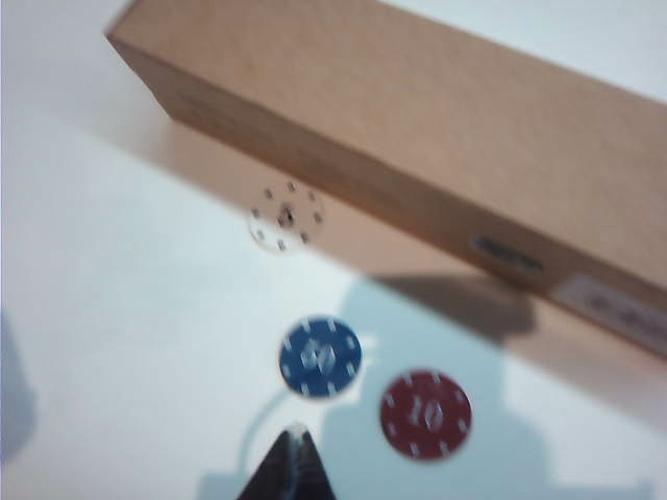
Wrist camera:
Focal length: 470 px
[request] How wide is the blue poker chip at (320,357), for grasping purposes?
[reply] 1.5 in
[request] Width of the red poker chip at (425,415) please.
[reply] 1.5 in
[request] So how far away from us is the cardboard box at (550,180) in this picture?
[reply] 6.3 in
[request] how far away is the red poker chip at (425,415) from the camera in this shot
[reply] 8.2 in
